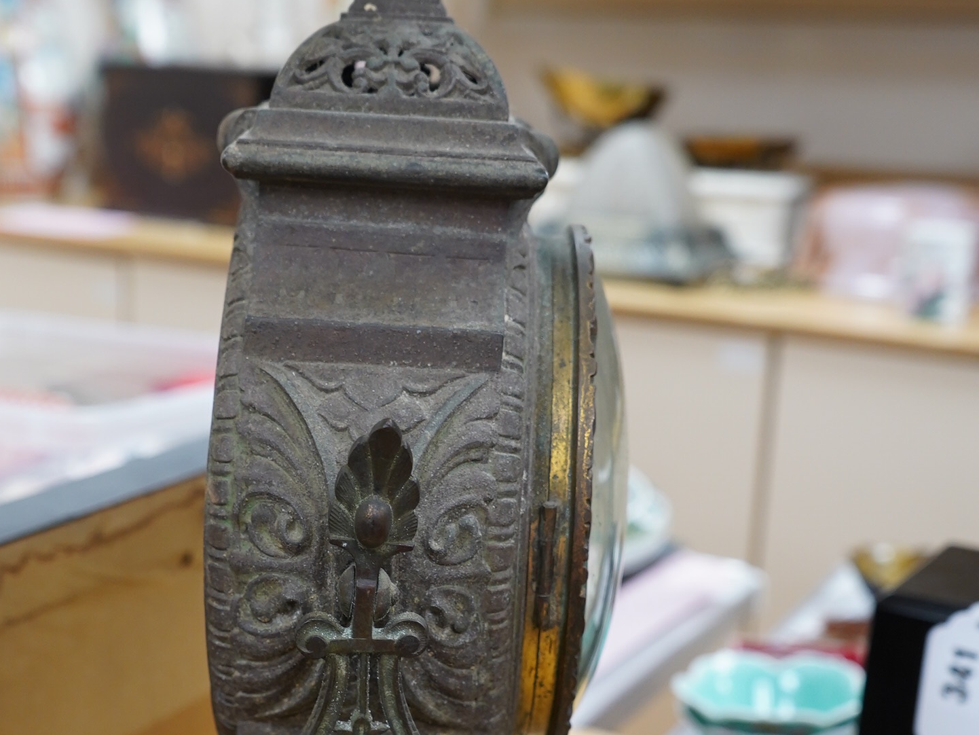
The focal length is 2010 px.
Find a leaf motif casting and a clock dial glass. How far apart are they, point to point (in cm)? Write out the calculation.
Leaf motif casting: at (365, 714), depth ~ 40.1 cm
Clock dial glass: at (606, 493), depth ~ 45.4 cm
Offset in the image plane ~ 7.0 cm
Depth offset = 45.4 - 40.1 = 5.3 cm
Distance = sqrt(offset in the image plane**2 + depth offset**2) = sqrt(7.0**2 + 5.3**2) = 8.8 cm
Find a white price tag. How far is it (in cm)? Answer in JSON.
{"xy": [978, 674], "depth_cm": 53.7}
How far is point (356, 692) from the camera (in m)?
0.400
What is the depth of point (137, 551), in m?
0.535
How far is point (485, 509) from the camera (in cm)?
40.0
